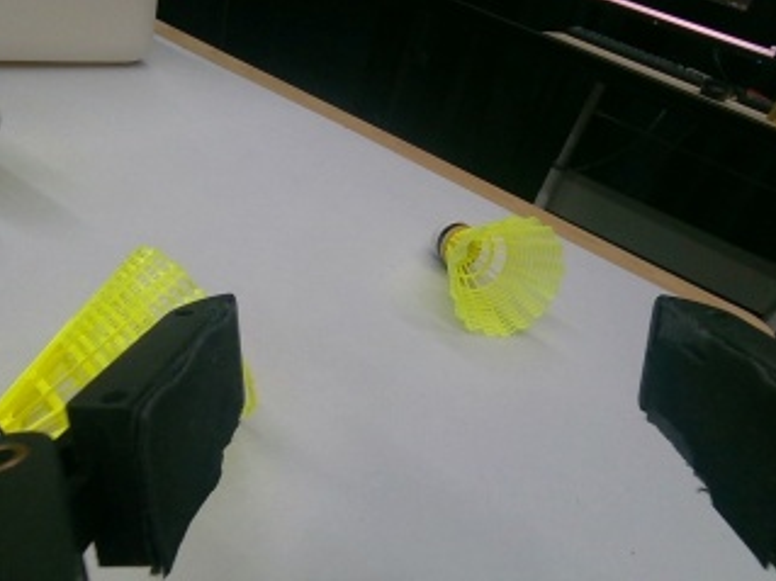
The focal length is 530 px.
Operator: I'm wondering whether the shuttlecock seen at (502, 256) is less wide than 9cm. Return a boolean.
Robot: true
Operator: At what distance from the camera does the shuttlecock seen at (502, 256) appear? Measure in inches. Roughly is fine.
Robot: 12in
